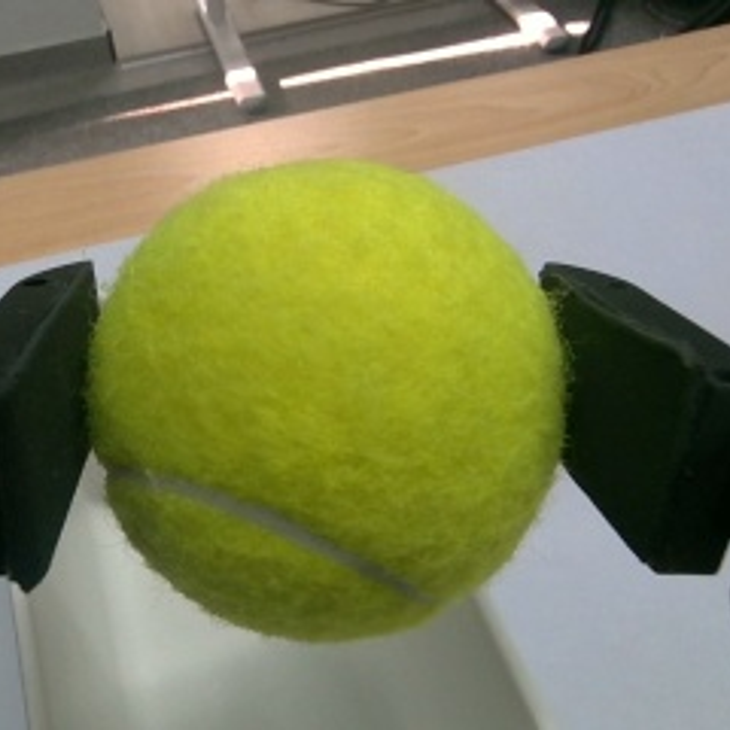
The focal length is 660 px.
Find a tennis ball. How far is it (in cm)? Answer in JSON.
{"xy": [330, 369], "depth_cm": 7.9}
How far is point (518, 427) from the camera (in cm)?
8.6
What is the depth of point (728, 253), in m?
0.319
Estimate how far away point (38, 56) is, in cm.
157.6
